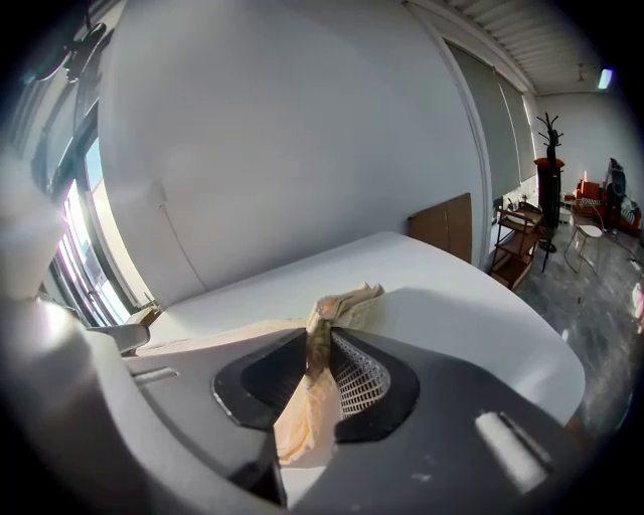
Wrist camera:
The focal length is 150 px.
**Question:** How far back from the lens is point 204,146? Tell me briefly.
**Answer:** It's 44.9 cm away.

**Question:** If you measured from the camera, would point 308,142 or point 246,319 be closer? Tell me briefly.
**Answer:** That would be point 246,319.

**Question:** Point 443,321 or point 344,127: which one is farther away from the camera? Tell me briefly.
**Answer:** Point 344,127 lies farther out.

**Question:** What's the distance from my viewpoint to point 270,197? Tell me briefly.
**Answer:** It's roughly 57.1 cm from the lens.

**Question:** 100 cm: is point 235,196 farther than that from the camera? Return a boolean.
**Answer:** False

